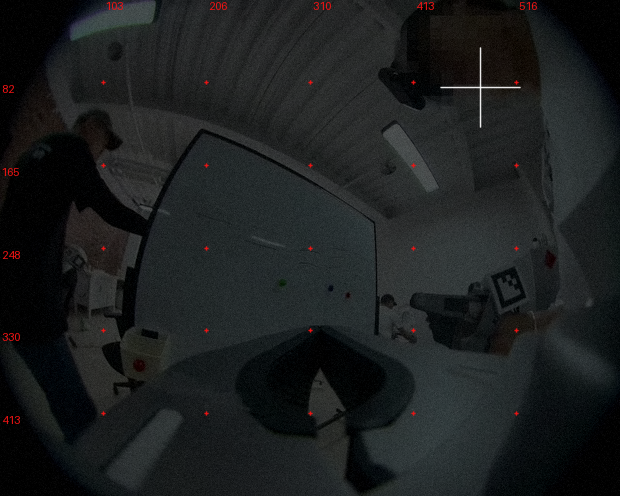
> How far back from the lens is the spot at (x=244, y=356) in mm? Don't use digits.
Fifty-eight millimetres.
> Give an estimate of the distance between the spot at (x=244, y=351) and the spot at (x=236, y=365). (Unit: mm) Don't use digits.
Ten millimetres.
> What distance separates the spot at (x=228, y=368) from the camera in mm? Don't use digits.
Forty-nine millimetres.
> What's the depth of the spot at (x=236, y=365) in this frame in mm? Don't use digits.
Fifty-one millimetres.
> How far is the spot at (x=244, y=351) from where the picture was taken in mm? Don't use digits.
Sixty-one millimetres.
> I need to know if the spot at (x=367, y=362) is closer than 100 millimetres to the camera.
Yep.
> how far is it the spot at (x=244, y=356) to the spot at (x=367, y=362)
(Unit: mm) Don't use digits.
Fifty-nine millimetres.
